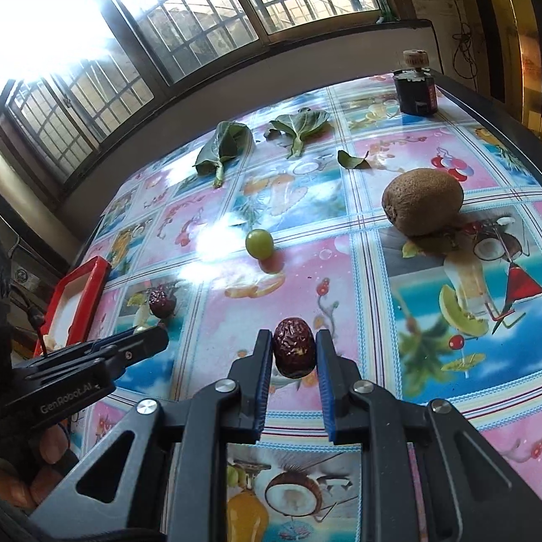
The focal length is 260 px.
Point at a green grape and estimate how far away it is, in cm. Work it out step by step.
Pixel: (258, 240)
Edge pixels: (259, 229), (259, 260)
Span in pixels = 260 − 229 = 31 px
True span ≈ 2.5 cm
Depth = focal length × true span / span in pixels = 260 × 2.5 / 31 = 21.0 cm
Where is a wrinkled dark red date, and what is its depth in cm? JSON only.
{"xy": [294, 346], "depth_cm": 10.9}
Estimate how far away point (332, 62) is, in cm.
85.0
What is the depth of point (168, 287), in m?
0.243
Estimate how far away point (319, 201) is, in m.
0.230
